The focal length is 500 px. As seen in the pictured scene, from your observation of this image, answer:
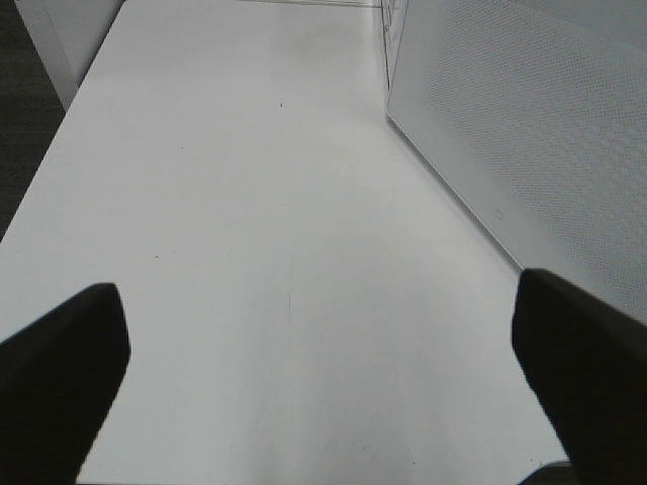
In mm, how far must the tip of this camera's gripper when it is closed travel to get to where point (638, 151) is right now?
267

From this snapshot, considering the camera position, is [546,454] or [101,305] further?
[546,454]

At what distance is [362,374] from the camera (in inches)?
14.98

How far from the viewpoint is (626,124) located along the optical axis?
29.9 cm

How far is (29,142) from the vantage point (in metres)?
1.51

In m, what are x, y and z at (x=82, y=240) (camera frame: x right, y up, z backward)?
(-0.212, -0.019, -0.446)

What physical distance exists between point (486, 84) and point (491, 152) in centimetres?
5.6

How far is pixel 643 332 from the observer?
90 millimetres

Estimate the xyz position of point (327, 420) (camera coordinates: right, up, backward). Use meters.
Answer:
(0.004, -0.144, -0.358)

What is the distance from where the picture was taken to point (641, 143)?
0.965 feet

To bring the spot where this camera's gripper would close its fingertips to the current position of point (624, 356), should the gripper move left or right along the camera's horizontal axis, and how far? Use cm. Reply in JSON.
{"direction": "right", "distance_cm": 5.0}

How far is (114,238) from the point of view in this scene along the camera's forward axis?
44.9cm

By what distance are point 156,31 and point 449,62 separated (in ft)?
1.34

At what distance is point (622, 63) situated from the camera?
28.9cm

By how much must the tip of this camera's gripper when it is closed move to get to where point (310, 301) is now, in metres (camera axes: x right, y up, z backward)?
(-0.009, -0.037, -0.297)

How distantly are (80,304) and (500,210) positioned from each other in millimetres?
389

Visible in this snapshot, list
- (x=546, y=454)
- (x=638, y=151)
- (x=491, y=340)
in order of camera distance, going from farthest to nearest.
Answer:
(x=491, y=340) → (x=546, y=454) → (x=638, y=151)

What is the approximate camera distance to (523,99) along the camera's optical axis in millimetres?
367

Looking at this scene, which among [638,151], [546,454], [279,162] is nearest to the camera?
[638,151]

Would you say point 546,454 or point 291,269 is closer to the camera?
point 546,454

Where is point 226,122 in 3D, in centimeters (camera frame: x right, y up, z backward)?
(-10.4, 10.8, -55.2)

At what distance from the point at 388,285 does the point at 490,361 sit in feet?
0.33

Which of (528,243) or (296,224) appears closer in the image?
(528,243)

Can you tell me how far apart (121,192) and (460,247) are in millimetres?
325

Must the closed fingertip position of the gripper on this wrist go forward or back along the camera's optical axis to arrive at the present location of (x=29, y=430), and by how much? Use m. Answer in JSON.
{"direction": "back", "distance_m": 0.036}

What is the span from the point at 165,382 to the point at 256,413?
0.07m

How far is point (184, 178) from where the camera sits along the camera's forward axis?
0.50 m
